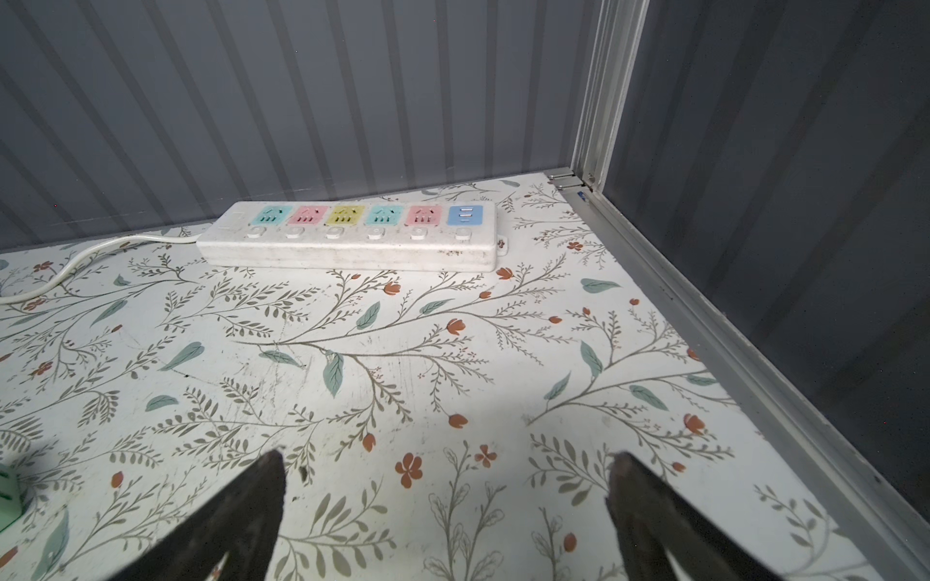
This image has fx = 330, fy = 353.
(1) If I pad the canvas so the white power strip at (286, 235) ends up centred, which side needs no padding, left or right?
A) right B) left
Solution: A) right
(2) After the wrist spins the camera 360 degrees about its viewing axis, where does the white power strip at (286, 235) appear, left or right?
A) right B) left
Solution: B) left
